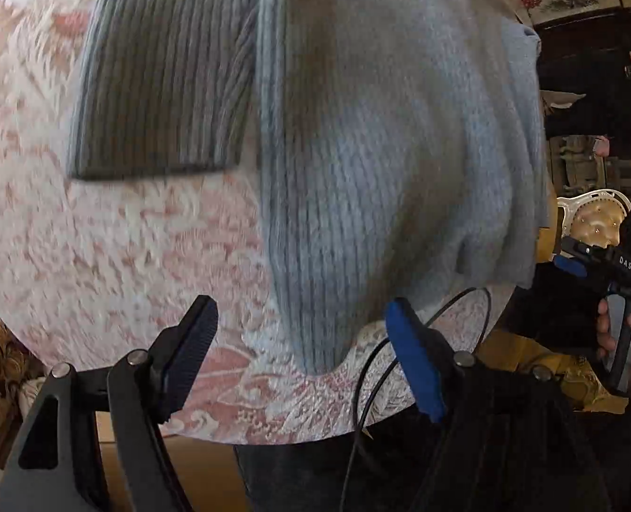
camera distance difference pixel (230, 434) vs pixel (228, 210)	47 mm
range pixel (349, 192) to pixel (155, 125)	119 mm
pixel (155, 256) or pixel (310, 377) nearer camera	pixel (155, 256)
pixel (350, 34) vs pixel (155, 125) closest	pixel (155, 125)
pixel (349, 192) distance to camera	171 mm
